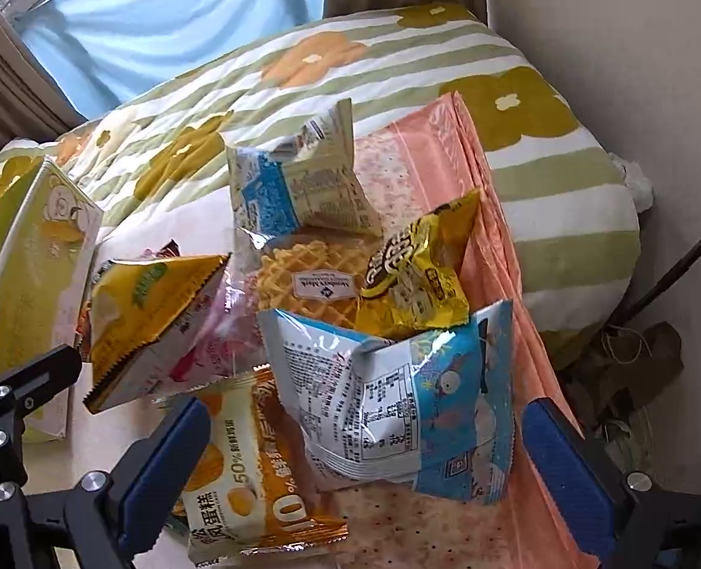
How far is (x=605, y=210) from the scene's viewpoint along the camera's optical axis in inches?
17.14

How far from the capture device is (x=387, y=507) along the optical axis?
0.626 feet

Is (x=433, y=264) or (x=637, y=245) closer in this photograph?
(x=433, y=264)

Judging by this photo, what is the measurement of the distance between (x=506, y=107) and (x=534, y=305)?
380 millimetres

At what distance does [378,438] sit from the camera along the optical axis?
0.140 m

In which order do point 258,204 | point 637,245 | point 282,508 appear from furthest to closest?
point 637,245 > point 258,204 > point 282,508

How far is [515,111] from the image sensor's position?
1.861 ft

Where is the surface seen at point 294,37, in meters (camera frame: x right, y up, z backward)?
(-0.173, 0.745, -0.926)

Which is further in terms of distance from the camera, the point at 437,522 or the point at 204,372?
the point at 204,372

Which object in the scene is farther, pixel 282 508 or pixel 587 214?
pixel 587 214

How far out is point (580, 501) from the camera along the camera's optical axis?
0.061 metres

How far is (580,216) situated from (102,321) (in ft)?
1.800

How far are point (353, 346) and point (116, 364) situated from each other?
0.419 feet

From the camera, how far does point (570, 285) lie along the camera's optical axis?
1.443 feet

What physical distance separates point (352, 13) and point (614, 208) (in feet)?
3.701

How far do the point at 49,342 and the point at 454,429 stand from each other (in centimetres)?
36.3

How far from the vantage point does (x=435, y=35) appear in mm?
792

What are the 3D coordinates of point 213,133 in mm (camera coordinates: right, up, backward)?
(-320, 354, -773)

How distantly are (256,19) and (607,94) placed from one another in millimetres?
1258

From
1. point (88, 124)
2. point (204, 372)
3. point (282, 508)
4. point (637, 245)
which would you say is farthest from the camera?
point (88, 124)

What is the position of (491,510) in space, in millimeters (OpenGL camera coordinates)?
(79, -128, -171)

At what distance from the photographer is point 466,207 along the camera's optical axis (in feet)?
0.693

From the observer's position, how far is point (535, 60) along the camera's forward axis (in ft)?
2.727
